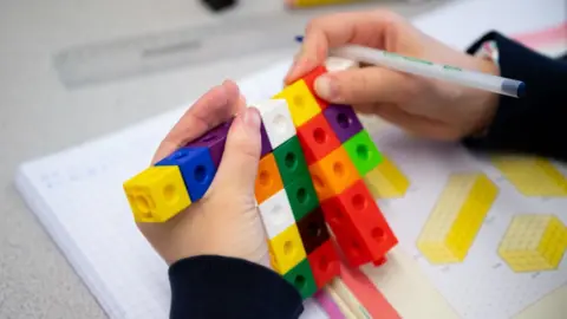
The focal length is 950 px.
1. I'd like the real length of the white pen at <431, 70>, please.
Approx. 5.5 inches
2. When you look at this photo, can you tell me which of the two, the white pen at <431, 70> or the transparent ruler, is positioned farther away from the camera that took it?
The transparent ruler
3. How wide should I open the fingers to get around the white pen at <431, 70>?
Approx. 0.3 inches
